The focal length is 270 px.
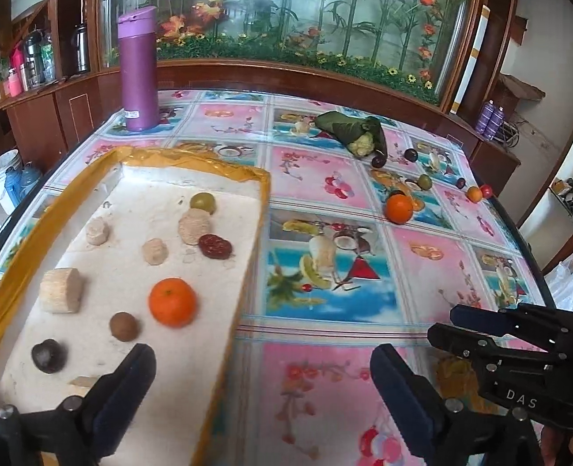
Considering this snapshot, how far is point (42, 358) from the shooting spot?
115 millimetres

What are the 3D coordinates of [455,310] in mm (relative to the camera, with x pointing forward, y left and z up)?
(182, -138, -57)

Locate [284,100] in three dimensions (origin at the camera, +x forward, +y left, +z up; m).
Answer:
(0.515, -0.002, 0.276)

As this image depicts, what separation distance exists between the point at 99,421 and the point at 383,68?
4.971 ft

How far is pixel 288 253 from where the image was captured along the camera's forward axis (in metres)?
0.251

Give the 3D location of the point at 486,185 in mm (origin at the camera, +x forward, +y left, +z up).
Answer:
(462, -430, 117)

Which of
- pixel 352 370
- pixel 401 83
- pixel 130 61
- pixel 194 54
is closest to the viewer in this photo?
pixel 352 370

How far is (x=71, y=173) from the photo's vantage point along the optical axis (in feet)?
0.935

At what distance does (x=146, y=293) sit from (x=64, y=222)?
11.5cm

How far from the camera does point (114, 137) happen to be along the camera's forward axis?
0.371 m

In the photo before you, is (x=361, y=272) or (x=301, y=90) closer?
(x=361, y=272)

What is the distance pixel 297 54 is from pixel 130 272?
125.9 centimetres

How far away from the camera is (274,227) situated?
272mm

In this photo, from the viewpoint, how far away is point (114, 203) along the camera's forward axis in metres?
0.251

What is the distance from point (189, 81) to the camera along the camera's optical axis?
1.079 metres

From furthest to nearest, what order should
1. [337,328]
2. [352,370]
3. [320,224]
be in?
[320,224] > [337,328] > [352,370]

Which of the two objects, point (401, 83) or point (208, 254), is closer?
point (208, 254)

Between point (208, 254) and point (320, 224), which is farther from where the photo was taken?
point (320, 224)

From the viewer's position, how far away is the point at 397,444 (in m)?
0.140

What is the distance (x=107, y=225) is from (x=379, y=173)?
0.377 meters

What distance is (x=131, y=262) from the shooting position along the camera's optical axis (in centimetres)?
20.9

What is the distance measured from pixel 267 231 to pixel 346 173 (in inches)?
6.98

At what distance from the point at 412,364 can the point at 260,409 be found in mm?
131
